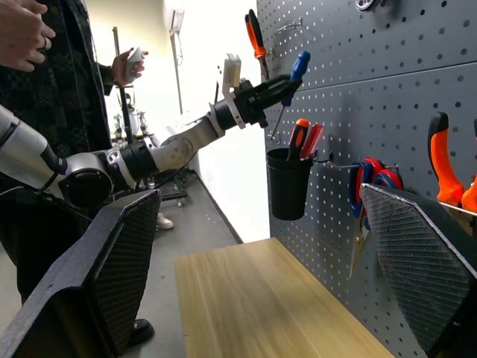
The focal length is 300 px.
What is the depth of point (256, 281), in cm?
63.4
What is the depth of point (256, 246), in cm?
79.2
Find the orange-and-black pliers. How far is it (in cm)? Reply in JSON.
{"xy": [252, 24], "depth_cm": 63.7}
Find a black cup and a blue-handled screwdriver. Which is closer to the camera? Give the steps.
Black cup: at (292, 182), depth: about 50.5 cm
Blue-handled screwdriver: at (300, 66), depth: about 42.9 cm
Compare the depths: 42.9 < 50.5
Closer: blue-handled screwdriver
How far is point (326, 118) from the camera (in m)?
0.47
